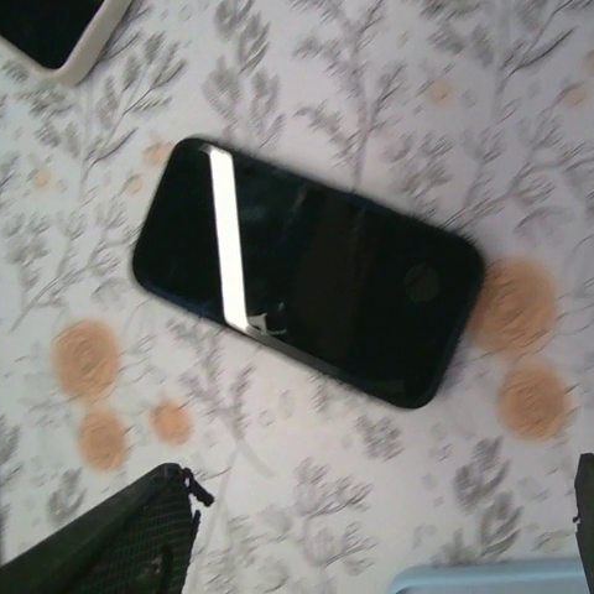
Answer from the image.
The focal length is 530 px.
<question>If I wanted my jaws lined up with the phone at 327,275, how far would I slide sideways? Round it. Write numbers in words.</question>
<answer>Left by three centimetres</answer>
